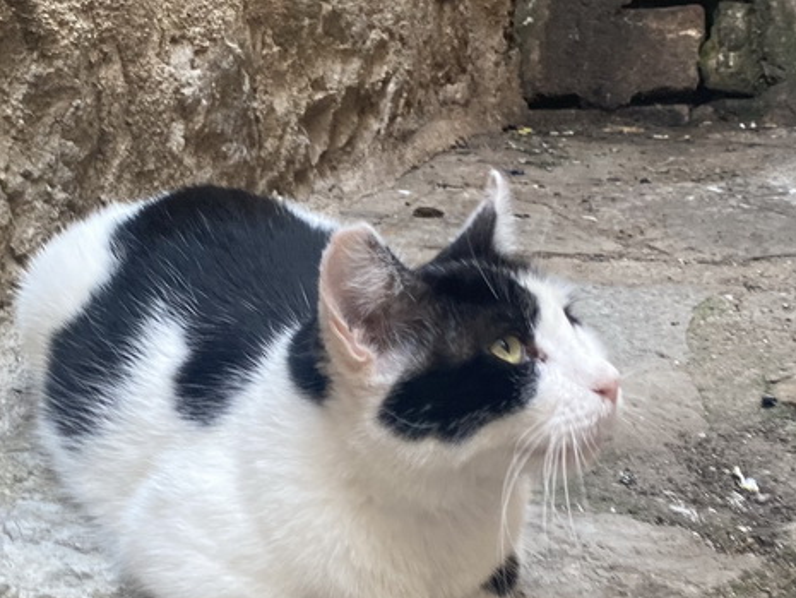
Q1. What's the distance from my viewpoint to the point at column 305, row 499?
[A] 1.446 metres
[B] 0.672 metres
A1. [B]

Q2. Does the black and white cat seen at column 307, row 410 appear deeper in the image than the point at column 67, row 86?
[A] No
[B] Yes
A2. [A]

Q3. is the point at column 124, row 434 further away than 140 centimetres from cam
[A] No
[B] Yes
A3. [A]

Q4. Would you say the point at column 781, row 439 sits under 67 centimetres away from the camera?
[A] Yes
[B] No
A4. [B]

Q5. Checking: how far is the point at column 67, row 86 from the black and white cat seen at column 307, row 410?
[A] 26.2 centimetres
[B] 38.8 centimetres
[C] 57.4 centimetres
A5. [B]

